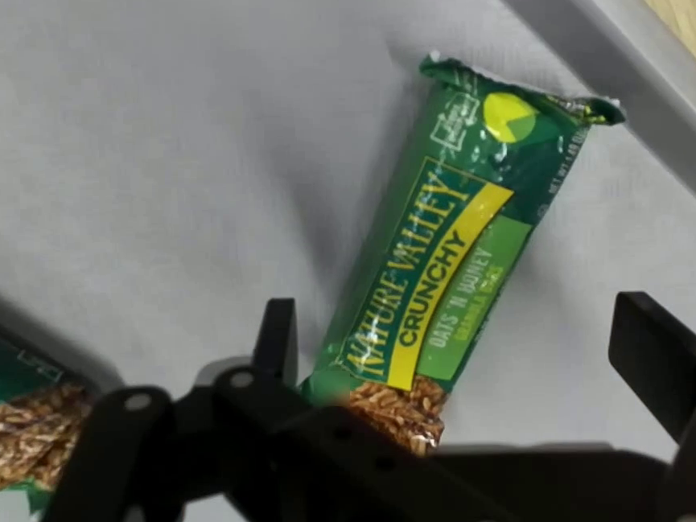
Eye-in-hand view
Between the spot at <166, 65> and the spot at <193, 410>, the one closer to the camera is the spot at <193, 410>.
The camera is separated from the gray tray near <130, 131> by 17 centimeters.
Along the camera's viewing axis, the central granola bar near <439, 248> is 16 centimeters out.
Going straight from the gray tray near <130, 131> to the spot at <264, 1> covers 5 centimeters.
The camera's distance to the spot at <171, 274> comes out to 18 centimeters.
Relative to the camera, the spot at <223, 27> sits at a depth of 16 centimeters.
